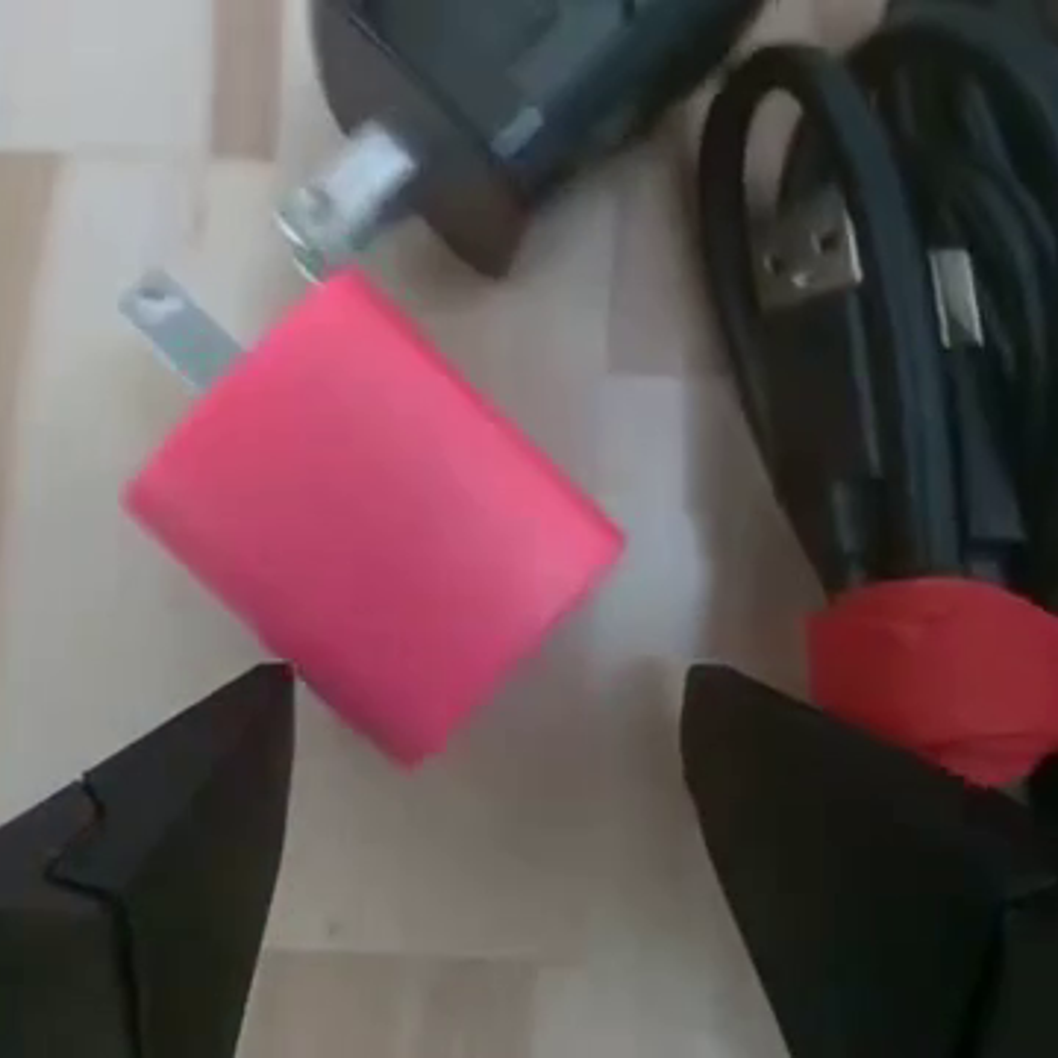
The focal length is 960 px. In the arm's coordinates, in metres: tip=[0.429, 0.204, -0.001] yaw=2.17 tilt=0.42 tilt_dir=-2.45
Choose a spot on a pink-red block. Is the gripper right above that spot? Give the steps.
Pink-red block: pixel (374, 559)
Where the gripper would land: (493, 697)
Offset right in the image: about -0.012 m
Offset up in the image: about 0.016 m
Image right, in the arm's axes = (cos(yaw), sin(yaw)) = (cos(2.17), sin(2.17)) = (-0.564, 0.826)
Image up, in the arm's axes = (-sin(yaw), cos(yaw)) = (-0.826, -0.564)
Move = offset right * image right + offset up * image up = -0.012 * (-0.564, 0.826) + 0.016 * (-0.826, -0.564) = (-0.006, -0.019) m
Target = tip + move = (0.429, 0.204) + (-0.006, -0.019) = (0.423, 0.185) m
Distance to move = sqrt((-0.006)^2 + (-0.019)^2) = 0.01992 m
Lined up (within 0.02 m)? 0.01992 < 0.02, so yes
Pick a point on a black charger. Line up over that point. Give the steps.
Black charger: pixel (521, 86)
Where the gripper would land: (493, 697)
Offset right in the image: about 0.002 m
Offset up in the image: about 0.062 m
Image right, in the arm's axes = (cos(yaw), sin(yaw)) = (cos(2.17), sin(2.17)) = (-0.564, 0.826)
Image up, in the arm's axes = (-sin(yaw), cos(yaw)) = (-0.826, -0.564)
Move = offset right * image right + offset up * image up = 0.002 * (-0.564, 0.826) + 0.062 * (-0.826, -0.564) = (-0.052, -0.033) m
Target = tip + move = (0.429, 0.204) + (-0.052, -0.033) = (0.377, 0.171) m
Distance to move = sqrt((-0.052)^2 + (-0.033)^2) = 0.062 m
Lined up before moving (within 0.02 m)? 0.062 >= 0.02, so no
